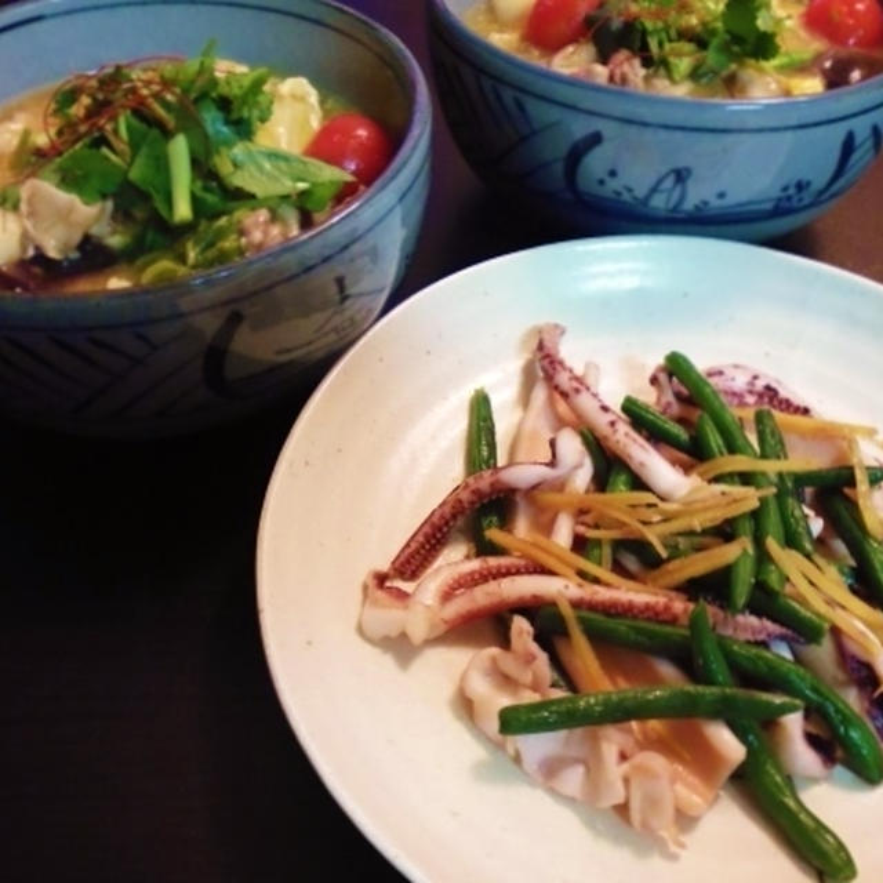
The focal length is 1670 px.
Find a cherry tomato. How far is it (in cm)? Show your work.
Position in the image: (352, 146)
Edge pixels: (315, 134), (391, 157)
Apparent span = √((391 - 315)² + (157 - 134)²) = 79 px
True span ≈ 2.4 cm
Depth = focal length × true span / apparent span = 1670 × 2.4 / 79 = 50.7 cm
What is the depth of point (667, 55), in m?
0.540
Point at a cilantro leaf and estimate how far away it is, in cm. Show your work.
Position in the image: (283, 174)
Edge pixels: (224, 157), (340, 188)
Apparent span = √((340 - 224)² + (188 - 157)²) = 120 px
True span ≈ 3.4 cm
Depth = focal length × true span / apparent span = 1670 × 3.4 / 120 = 47.3 cm
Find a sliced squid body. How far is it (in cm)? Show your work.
Position in the image: (604, 751)
Edge pixels: (467, 671), (715, 795)
Apparent span = √((715 - 467)² + (795 - 671)²) = 277 px
True span ≈ 6.8 cm
Depth = focal length × true span / apparent span = 1670 × 6.8 / 277 = 41.0 cm
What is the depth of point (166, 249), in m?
0.469
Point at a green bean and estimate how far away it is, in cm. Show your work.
Position in the image: (643, 707)
Edge pixels: (500, 715), (798, 701)
Apparent span = √((798 - 500)² + (715 - 701)²) = 298 px
True span ≈ 7.3 cm
Depth = focal length × true span / apparent span = 1670 × 7.3 / 298 = 40.9 cm
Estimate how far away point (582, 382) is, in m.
0.484
